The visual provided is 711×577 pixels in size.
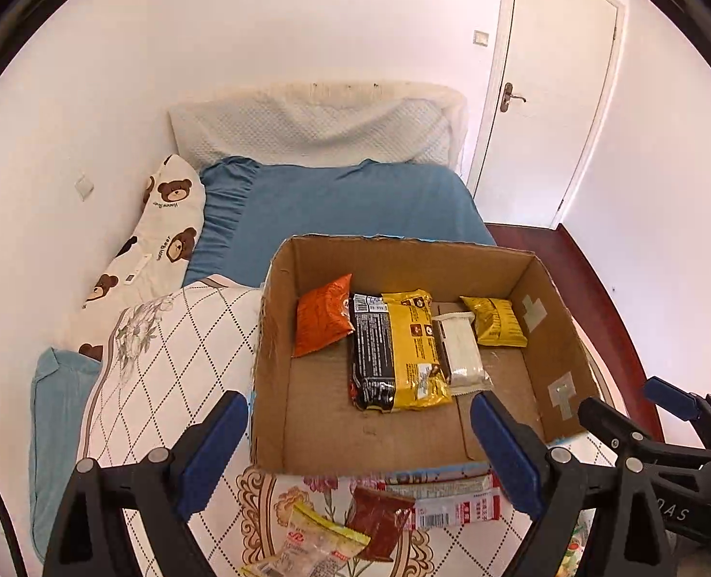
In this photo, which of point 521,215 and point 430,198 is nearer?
point 430,198

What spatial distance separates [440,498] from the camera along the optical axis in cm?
25.1

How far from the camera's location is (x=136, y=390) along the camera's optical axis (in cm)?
31.9

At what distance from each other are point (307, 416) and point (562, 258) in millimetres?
2198

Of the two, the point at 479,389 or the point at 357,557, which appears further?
the point at 479,389

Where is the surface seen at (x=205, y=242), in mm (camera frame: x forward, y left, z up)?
(1077, 604, 194)

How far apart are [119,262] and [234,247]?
0.496 m

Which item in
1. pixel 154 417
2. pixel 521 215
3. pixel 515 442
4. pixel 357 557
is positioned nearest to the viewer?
pixel 515 442

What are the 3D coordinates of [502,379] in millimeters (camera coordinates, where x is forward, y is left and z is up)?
(344, -195, -118)

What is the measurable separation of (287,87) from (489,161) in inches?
49.68

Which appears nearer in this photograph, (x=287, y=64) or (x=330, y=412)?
(x=330, y=412)

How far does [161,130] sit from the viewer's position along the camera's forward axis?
116.0cm

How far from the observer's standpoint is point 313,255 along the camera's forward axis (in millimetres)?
356

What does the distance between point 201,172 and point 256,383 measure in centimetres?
157.5

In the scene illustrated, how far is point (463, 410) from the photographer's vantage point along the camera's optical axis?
0.316m

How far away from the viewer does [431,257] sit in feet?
1.192

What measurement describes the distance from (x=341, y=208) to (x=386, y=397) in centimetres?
101.7

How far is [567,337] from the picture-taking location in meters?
0.287

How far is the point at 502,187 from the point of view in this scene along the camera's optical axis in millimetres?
1765

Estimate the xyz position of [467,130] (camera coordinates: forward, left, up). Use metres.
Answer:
(1.401, -0.616, 0.893)

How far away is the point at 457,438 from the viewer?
0.293 meters

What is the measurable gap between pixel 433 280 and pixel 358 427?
21.5 centimetres

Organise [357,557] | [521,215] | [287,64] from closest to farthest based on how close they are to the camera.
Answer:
[357,557] < [287,64] < [521,215]
